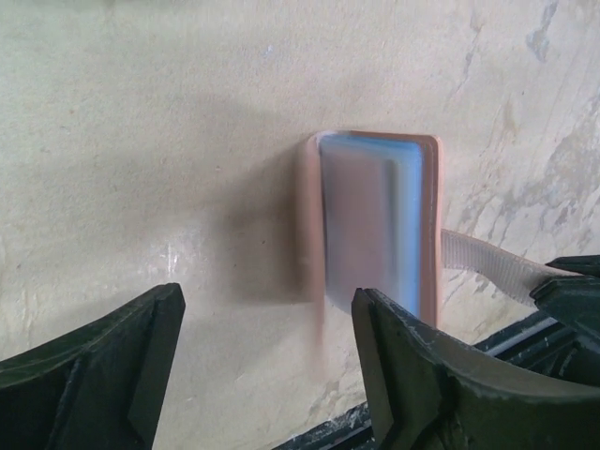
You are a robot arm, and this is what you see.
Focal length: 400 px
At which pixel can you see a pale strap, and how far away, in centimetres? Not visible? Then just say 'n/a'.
column 486, row 266, 16.3 cm
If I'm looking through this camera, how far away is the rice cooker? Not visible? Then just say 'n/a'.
n/a
